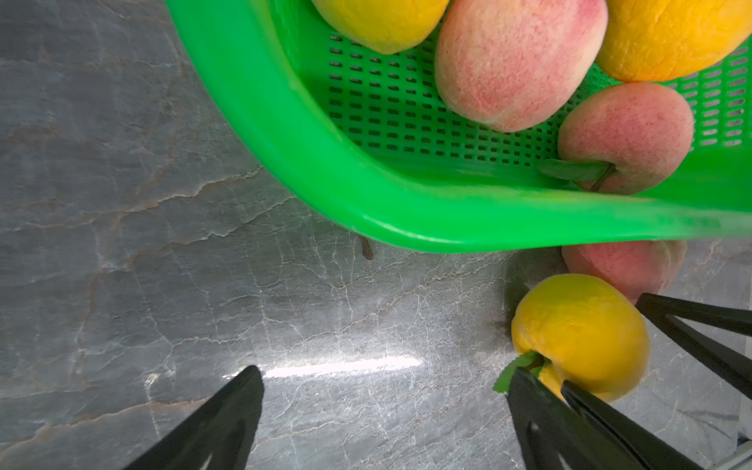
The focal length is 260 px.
Swinging the camera right or left: which one points it more away from the yellow peach?
=> left
Would a gripper nudging the yellow peach straight to the image's closest side edge push it left or right?
=> right
